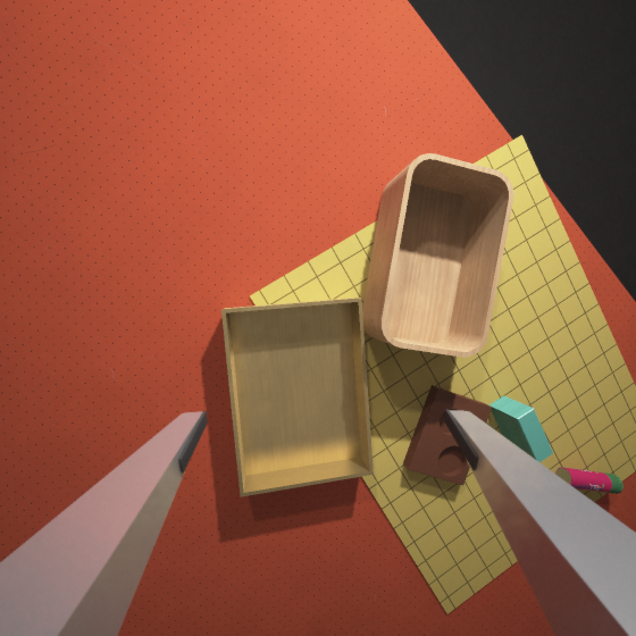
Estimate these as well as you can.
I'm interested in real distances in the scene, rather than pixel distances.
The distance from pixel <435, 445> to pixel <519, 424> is 83 mm.
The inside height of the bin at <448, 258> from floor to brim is 54 mm.
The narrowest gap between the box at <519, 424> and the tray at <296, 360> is 146 mm.
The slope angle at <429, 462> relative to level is 0 degrees.
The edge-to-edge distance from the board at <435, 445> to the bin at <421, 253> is 41 mm.
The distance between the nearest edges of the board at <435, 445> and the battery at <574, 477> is 118 mm.
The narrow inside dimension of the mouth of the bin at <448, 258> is 91 mm.
